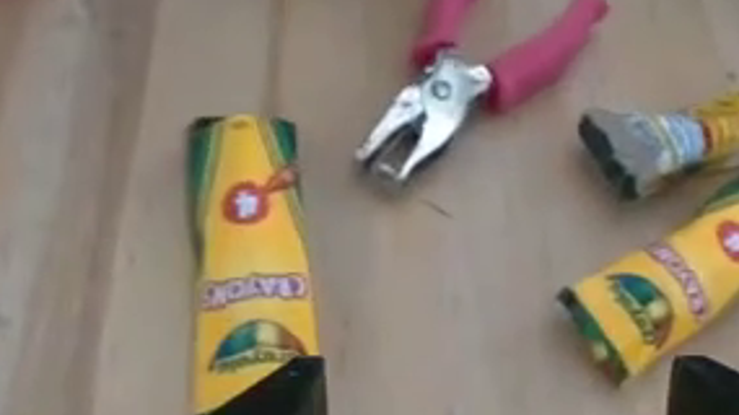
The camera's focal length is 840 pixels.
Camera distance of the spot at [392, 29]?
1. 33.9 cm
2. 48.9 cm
1
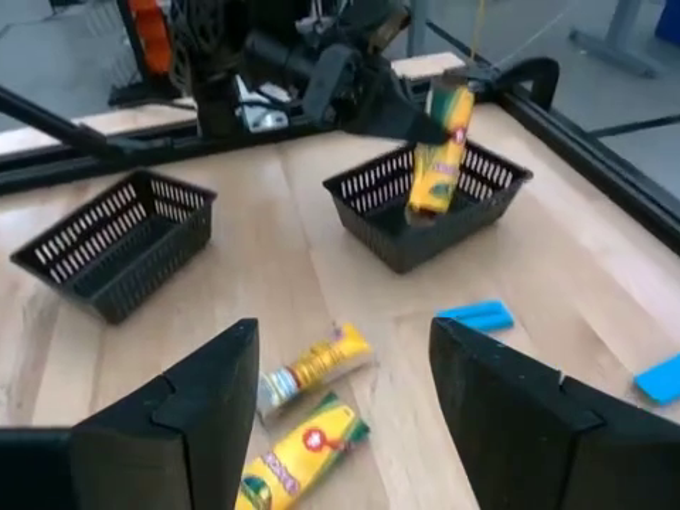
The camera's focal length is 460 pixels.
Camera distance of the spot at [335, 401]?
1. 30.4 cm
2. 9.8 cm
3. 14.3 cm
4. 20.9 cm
1
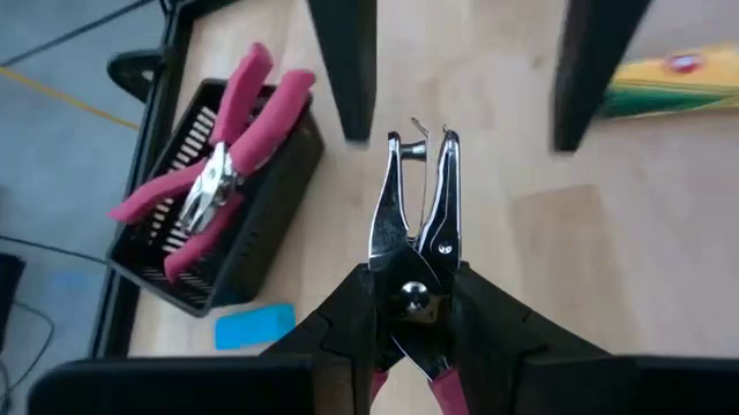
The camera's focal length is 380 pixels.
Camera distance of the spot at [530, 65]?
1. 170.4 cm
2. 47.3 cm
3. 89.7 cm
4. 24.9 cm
4
